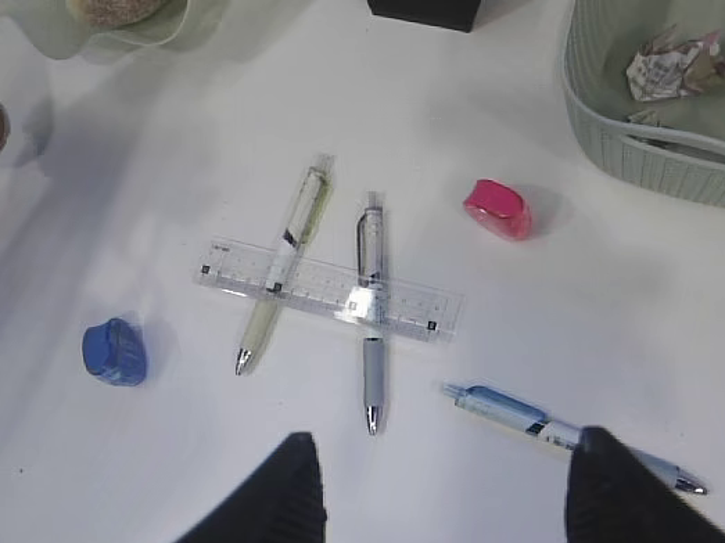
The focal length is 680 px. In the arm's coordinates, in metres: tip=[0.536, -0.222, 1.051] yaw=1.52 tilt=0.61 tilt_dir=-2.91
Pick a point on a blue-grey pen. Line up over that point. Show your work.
Blue-grey pen: at (481, 401)
Spot straight below the gripper: (524, 424)
Gap right in the image ≈ -0.024 m
Gap up in the image ≈ 0.014 m
Image right, in the arm's axes = (cos(yaw), sin(yaw)) = (cos(1.52), sin(1.52)) = (0.051, 0.999)
Image up, in the arm's axes = (-sin(yaw), cos(yaw)) = (-0.999, 0.051)
Move = gap right × image right + gap up × image up = -0.024 × (0.051, 0.999) + 0.014 × (-0.999, 0.051) = (-0.015, -0.023) m
Goal = tip + move = (0.536, -0.222) + (-0.015, -0.023) = (0.521, -0.245) m
Distance to move = √((-0.015)² + (-0.023)²) = 0.027 m
Already lined up (within 0.02 m)? 0.027 ≥ 0.02, so no
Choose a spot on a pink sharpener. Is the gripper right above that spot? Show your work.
Pink sharpener: at (494, 204)
Spot straight below the gripper: (524, 424)
Gap right in the image ≈ -0.012 m
Gap up in the image ≈ 0.122 m
Image right, in the arm's axes = (cos(yaw), sin(yaw)) = (cos(1.52), sin(1.52)) = (0.051, 0.999)
Image up, in the arm's axes = (-sin(yaw), cos(yaw)) = (-0.999, 0.051)
Move = gap right × image right + gap up × image up = -0.012 × (0.051, 0.999) + 0.122 × (-0.999, 0.051) = (-0.122, -0.006) m
Goal = tip + move = (0.536, -0.222) + (-0.122, -0.006) = (0.414, -0.228) m
Distance to move = √((-0.122)² + (-0.006)²) = 0.122 m
Lined up (within 0.02 m)? 0.122 ≥ 0.02, so no
